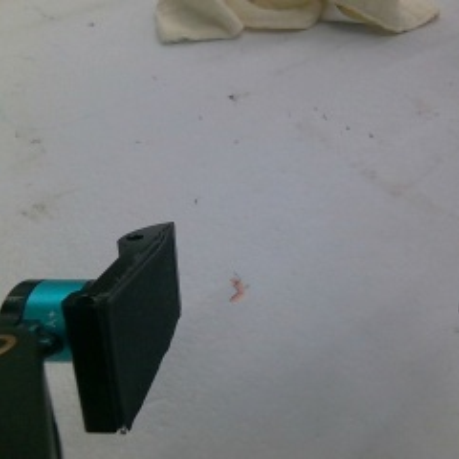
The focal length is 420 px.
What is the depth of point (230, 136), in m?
0.233
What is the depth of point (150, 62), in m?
0.285
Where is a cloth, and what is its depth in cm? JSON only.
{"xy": [192, 20], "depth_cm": 30.9}
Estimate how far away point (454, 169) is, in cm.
21.8
